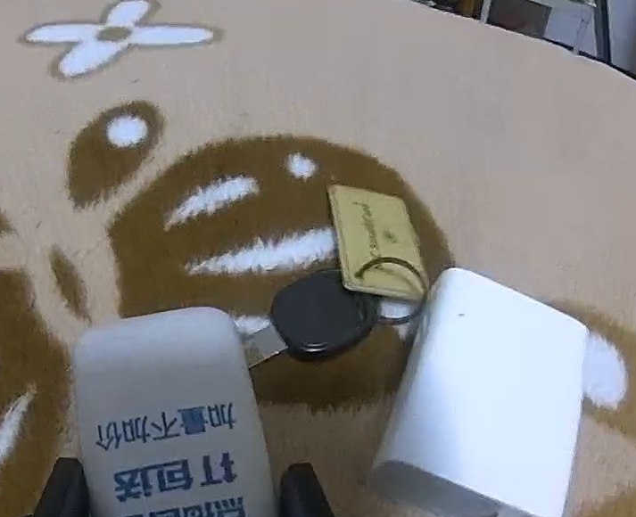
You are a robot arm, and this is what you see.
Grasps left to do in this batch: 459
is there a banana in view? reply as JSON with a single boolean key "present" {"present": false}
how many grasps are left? 459 grasps
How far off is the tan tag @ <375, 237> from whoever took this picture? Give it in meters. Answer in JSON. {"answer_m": 0.183}
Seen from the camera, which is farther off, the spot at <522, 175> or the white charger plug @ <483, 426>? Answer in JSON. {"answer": "spot at <522, 175>"}
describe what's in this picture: A gripper is at a white item with blue Chinese text, next to a black-headed key with a yellowish tag and a plain white block, all on a beige and brown patterned fabric.
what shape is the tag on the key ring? rectangular
